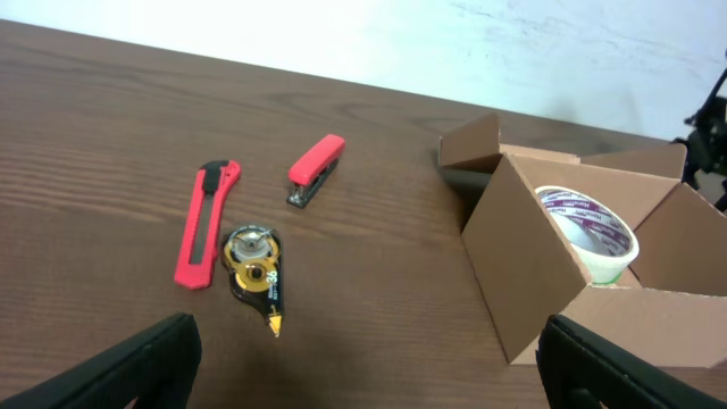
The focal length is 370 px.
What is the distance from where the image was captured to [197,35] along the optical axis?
1.763ft

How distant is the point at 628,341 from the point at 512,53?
0.473m

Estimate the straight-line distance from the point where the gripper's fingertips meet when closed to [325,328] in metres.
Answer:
0.178

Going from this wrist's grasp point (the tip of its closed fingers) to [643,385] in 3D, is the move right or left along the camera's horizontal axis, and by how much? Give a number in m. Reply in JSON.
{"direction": "right", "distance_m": 0.047}

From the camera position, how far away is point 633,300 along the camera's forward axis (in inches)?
8.79

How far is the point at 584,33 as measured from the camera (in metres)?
0.573

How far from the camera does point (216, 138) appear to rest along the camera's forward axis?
15.93 inches

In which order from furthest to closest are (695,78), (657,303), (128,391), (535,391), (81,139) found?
1. (695,78)
2. (81,139)
3. (535,391)
4. (657,303)
5. (128,391)

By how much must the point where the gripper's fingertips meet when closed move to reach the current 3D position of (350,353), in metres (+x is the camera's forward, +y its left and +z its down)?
(0.157, 0.010, 0.068)

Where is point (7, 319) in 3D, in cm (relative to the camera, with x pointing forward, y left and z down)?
(22.1, 21.7, 6.9)

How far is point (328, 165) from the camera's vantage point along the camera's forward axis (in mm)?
384

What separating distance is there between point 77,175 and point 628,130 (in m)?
0.855

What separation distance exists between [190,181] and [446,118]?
384 mm

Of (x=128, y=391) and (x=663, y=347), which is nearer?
(x=128, y=391)

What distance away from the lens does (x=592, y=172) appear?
1.106ft

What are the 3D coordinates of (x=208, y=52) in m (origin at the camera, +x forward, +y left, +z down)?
(0.555, 0.239, -0.231)

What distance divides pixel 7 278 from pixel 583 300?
36.4 cm

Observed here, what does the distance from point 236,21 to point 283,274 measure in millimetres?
417

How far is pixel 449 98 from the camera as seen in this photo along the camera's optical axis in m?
0.632

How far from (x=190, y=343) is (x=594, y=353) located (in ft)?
0.303

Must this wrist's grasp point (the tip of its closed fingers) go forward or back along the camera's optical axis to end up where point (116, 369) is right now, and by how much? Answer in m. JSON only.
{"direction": "back", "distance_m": 0.029}

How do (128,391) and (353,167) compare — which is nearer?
(128,391)

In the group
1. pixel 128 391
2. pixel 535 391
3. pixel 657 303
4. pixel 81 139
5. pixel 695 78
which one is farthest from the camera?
pixel 695 78

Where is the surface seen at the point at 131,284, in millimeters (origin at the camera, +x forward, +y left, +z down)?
(255, 164, 55)

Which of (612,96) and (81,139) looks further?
(612,96)

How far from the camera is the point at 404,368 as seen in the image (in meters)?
0.252

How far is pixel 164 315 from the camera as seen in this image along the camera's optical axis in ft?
0.801
